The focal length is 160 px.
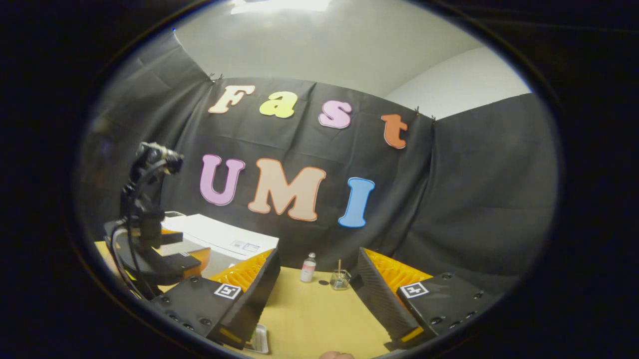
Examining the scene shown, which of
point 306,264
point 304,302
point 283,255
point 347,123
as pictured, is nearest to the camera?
point 304,302

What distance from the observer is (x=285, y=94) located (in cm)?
86.2

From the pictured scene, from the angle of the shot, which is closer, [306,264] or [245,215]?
[306,264]

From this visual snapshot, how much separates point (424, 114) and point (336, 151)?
2.794ft

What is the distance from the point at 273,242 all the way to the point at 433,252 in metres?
0.71

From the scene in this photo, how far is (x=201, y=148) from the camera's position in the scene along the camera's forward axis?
0.72 meters

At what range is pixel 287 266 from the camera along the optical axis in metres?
0.70

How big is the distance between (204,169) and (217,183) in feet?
0.42

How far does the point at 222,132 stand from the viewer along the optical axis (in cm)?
75.9

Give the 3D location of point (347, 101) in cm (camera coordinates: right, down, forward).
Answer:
(17.6, -60.1, 90.1)

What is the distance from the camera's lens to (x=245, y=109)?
803mm

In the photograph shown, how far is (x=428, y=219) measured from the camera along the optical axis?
676 millimetres

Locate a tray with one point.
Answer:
[259, 339]

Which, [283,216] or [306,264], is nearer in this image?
[306,264]

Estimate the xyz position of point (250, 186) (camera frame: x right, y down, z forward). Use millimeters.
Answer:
(-343, 20, 734)

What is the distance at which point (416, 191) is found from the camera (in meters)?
0.81

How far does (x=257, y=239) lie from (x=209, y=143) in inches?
26.46

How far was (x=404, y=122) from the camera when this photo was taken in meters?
0.91
